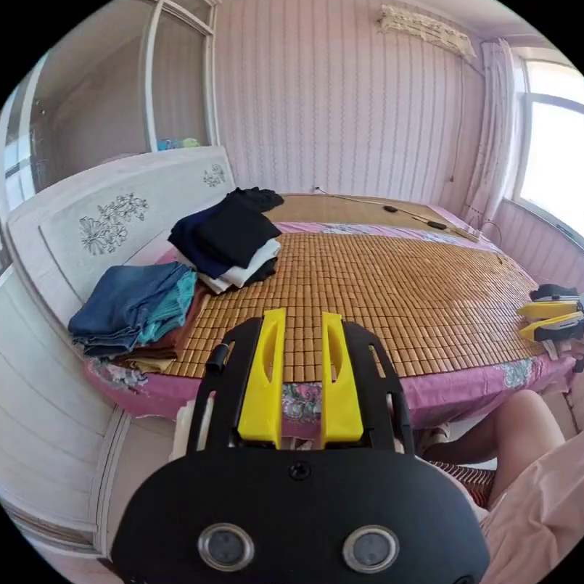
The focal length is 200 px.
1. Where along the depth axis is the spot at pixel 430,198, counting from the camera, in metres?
1.833
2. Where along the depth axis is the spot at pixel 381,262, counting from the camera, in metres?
0.837
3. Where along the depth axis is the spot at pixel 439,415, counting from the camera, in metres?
0.411
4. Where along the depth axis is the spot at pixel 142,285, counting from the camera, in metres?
0.465
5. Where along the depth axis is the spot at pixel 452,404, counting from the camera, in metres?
0.372
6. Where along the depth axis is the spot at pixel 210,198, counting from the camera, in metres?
1.479
